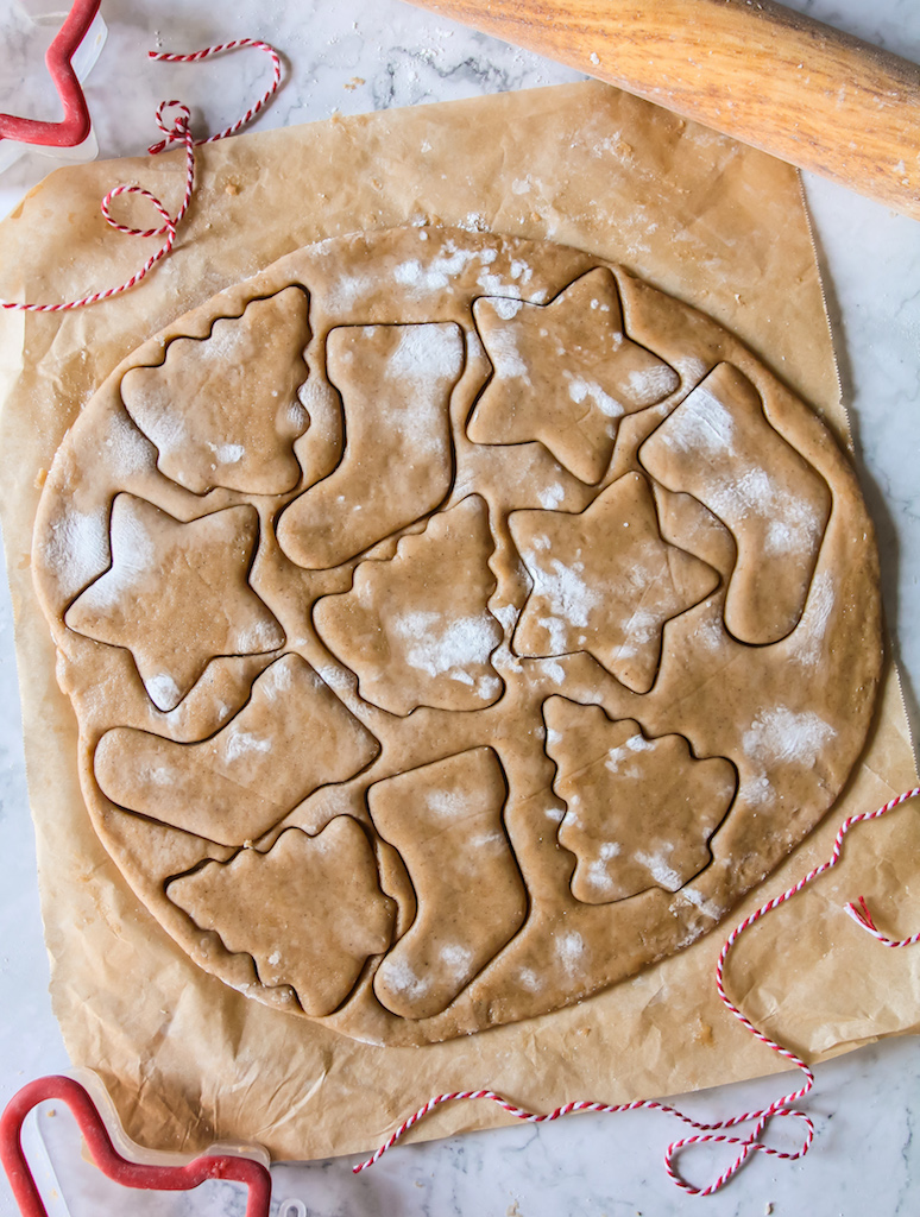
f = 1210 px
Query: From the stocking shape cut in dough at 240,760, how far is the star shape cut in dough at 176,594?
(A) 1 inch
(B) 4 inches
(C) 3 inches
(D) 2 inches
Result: (C)
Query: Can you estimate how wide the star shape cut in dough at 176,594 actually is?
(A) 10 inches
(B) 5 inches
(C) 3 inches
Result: (C)
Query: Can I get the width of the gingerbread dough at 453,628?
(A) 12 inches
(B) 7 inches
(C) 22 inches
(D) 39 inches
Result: (A)
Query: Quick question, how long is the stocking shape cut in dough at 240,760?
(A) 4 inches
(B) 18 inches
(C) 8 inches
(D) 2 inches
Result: (A)
